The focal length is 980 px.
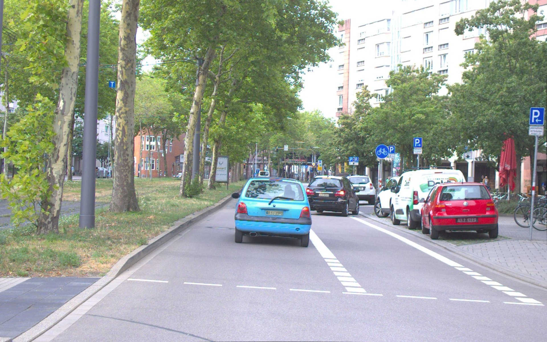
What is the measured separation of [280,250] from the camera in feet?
62.8

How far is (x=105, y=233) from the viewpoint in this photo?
61.2 feet

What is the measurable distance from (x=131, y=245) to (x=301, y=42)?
97.8ft

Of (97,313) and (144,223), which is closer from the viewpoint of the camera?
(97,313)

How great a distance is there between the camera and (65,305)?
10.5 metres

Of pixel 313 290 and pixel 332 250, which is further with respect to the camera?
pixel 332 250

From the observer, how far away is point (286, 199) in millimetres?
19485

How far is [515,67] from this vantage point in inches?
1727

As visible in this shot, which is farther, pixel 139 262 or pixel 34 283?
pixel 139 262

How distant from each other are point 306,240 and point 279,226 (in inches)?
29.7

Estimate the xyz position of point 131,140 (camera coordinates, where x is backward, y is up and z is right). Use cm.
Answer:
(-2483, 68, -356)

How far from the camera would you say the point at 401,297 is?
42.2ft

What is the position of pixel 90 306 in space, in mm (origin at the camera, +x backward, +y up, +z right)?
(-10499, -1482, -1946)

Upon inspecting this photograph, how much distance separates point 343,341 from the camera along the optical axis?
9.29 metres

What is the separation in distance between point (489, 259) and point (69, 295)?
10.9 m

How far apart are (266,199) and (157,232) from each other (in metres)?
2.40

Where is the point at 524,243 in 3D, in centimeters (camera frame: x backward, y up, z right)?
(-2315, -178, 601)

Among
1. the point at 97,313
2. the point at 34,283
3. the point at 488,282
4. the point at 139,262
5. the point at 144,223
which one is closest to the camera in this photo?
the point at 97,313

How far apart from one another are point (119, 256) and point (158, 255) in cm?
162

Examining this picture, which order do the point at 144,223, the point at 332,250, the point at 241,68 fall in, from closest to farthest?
the point at 332,250 < the point at 144,223 < the point at 241,68

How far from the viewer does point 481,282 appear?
15.6 meters

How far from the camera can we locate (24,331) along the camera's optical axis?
8.88 meters

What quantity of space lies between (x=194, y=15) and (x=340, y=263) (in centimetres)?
2451
